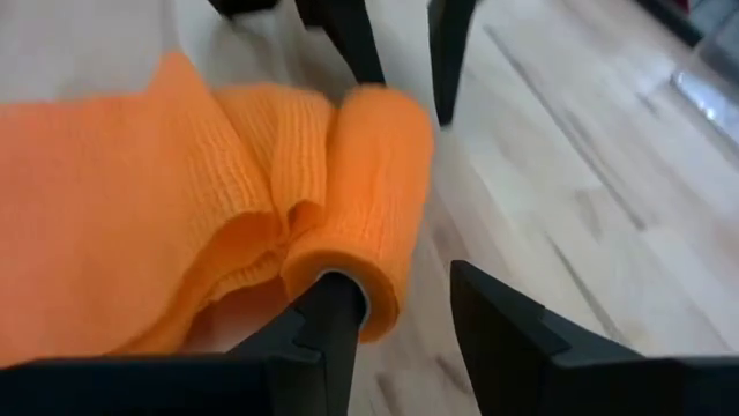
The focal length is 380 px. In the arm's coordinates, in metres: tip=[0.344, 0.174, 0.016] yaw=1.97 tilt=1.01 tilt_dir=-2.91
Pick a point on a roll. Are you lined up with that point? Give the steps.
Roll: at (370, 173)
Spot straight below the gripper: (379, 309)
Offset right in the picture ≈ -0.015 m
Offset up in the picture ≈ 0.021 m
Picture right, in the arm's axes = (cos(yaw), sin(yaw)) = (cos(1.97), sin(1.97)) = (-0.389, 0.921)
Picture up, in the arm's axes = (-sin(yaw), cos(yaw)) = (-0.921, -0.389)
Move = offset right × picture right + offset up × picture up = -0.015 × (-0.389, 0.921) + 0.021 × (-0.921, -0.389) = (-0.014, -0.022) m
New position = tip + move = (0.344, 0.174) + (-0.014, -0.022) = (0.330, 0.152) m
Length of the move = √((-0.014)² + (-0.022)²) = 0.026 m
Lined up (within 0.02 m)? 0.026 ≥ 0.02, so no
